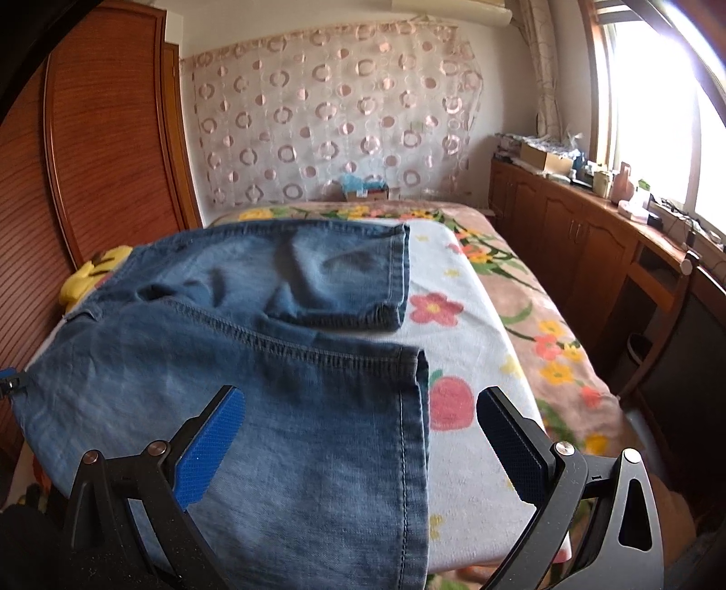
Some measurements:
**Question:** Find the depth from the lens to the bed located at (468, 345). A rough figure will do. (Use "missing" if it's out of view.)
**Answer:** 22 cm

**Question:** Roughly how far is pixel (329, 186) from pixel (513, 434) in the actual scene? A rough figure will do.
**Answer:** 221 cm

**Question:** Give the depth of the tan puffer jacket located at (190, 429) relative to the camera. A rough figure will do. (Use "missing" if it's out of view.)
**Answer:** missing

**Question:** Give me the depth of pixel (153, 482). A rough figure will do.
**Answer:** 5 cm

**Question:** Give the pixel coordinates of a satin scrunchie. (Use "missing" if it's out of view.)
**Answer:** missing

